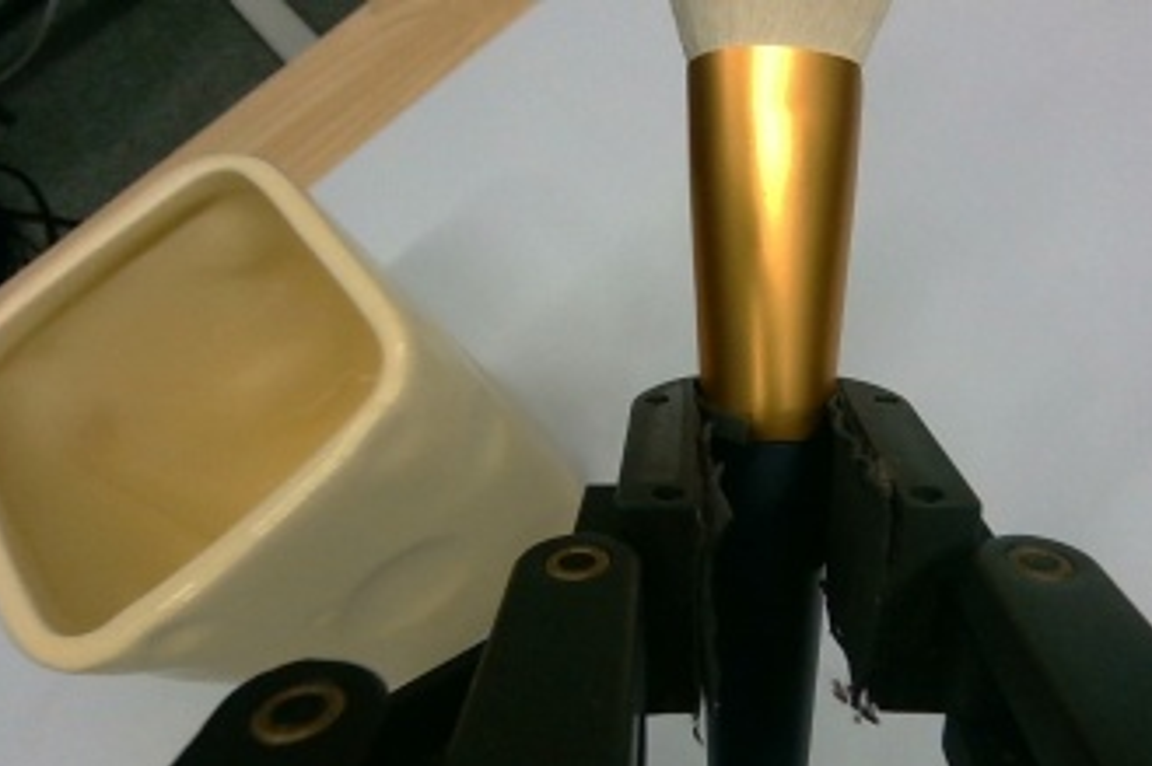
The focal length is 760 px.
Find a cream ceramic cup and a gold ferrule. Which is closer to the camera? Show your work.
Cream ceramic cup: at (278, 515), depth ≈ 12.3 cm
Gold ferrule: at (772, 96), depth ≈ 7.5 cm
Compare the depths: 7.5 < 12.3
Closer to the camera: gold ferrule
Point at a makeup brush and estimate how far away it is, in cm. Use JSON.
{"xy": [779, 50], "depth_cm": 7.6}
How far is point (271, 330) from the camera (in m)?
0.190
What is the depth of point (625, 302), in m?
0.257
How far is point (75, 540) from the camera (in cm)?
14.6
